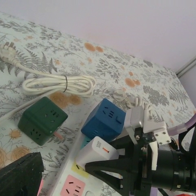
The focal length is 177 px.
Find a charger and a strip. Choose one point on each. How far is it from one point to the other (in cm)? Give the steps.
Charger: at (98, 152), depth ≈ 26.4 cm
Strip: at (72, 185), depth ≈ 28.1 cm
Gap across the image ≈ 7.3 cm
Depth gap = 28.1 - 26.4 = 1.7 cm
Straight-line distance = √(gap across the image² + depth gap²) = √(7.3² + 1.7²) = 7.5 cm
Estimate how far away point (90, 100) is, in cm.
45.4
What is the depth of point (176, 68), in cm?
91.2
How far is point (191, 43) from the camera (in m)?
0.78
